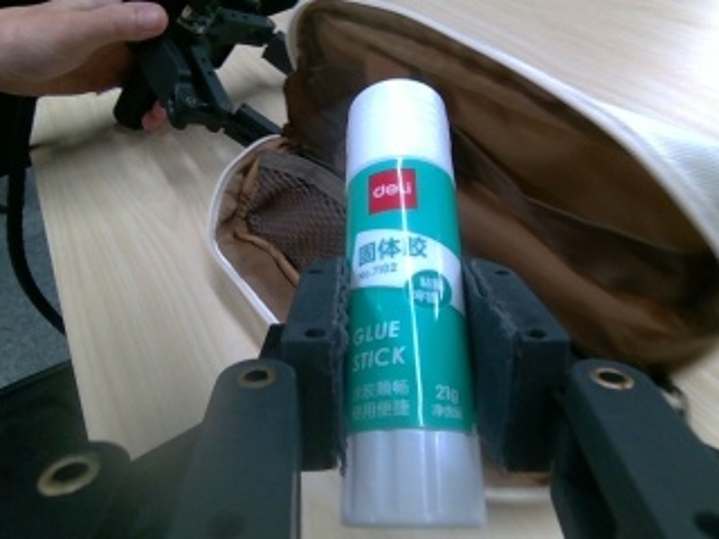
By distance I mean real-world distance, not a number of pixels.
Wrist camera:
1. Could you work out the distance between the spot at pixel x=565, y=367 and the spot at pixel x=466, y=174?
It comes to 14.9 centimeters.
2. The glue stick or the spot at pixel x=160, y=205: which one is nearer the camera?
The glue stick is closer.
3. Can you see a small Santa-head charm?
no
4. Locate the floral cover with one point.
I don't see any floral cover in this image.
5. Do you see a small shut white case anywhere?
no
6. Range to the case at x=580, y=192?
That's 16.2 centimeters.
